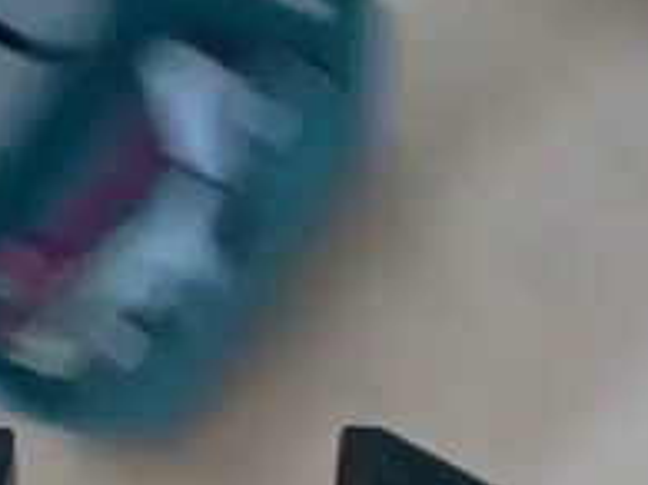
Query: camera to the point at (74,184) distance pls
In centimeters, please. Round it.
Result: 48cm
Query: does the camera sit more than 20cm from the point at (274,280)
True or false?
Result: true
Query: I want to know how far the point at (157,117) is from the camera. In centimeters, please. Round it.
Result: 47cm
